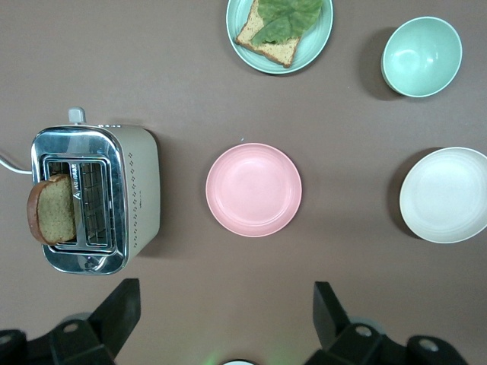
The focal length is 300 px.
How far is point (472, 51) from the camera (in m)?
0.557
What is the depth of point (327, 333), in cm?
12.4
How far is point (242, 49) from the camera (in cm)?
56.7
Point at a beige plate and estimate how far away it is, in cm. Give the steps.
Location: (444, 195)
Opposite edges: (442, 148), (442, 243)
Apparent size = 243 − 148 = 95 px
Physical size ≈ 19.3 cm
Distance from the camera = focal length × physical size ÷ apparent size = 300 × 19.3 ÷ 95 = 60.9 cm
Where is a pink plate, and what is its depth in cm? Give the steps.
Location: (253, 190)
Opposite edges: (205, 190), (301, 190)
Apparent size = 301 − 205 = 96 px
Physical size ≈ 20.1 cm
Distance from the camera = focal length × physical size ÷ apparent size = 300 × 20.1 ÷ 96 = 62.8 cm
